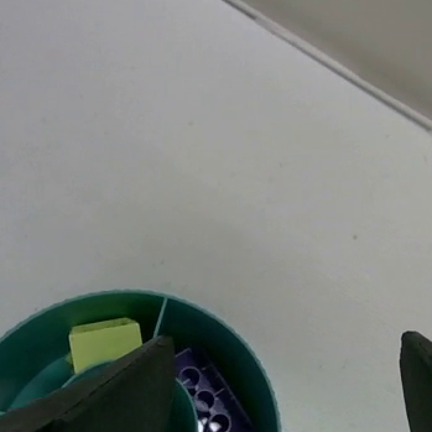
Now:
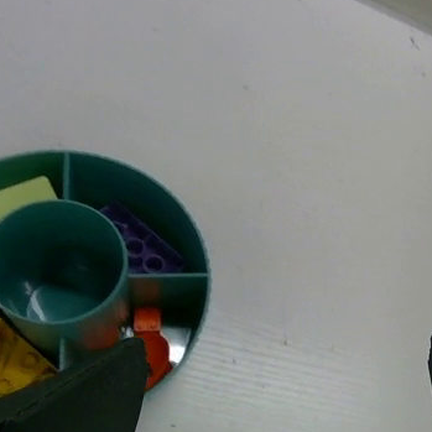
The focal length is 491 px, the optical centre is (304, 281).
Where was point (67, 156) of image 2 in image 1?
[165, 302]
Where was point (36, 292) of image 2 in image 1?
hidden
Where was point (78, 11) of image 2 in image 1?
[215, 137]
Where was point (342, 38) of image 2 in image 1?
out of view
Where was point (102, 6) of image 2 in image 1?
[238, 136]
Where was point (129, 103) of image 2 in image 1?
[238, 232]
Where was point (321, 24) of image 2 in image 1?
out of view
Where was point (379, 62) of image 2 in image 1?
out of view
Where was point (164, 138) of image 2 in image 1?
[262, 274]
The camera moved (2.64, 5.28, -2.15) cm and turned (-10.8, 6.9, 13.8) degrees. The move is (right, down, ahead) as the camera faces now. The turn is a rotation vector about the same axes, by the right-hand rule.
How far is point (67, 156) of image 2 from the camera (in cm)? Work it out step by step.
Match in image 1: (165, 302)
Lens distortion: small
With the camera's turn undone = (165, 302) rotated by (10.8, -6.9, -13.8) degrees = (97, 250)
Shift in y = 250 - 156 = 94 px
Pixels from centre = 250 - 281 = -31 px
Depth = (focal length · move down - pixels from centre · move ahead) / shift = (491 · 5.28 - (-31) · (-2.15)) / 94 = (2592.48 - 66.65) / 94 = 2525.83 / 94 = 26.9 cm
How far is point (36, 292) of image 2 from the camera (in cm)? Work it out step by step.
Match in image 1: hidden, so can't triangulate
Depth by eye ≈ 29.4 cm
